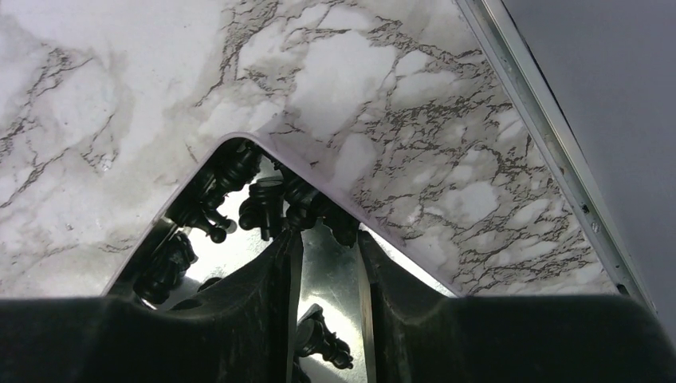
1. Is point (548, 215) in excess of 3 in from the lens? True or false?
true
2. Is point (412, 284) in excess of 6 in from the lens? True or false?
false
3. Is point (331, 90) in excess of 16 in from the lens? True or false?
false
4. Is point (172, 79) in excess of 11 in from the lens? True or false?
false
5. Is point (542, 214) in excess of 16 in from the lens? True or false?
false
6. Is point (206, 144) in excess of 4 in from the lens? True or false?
true
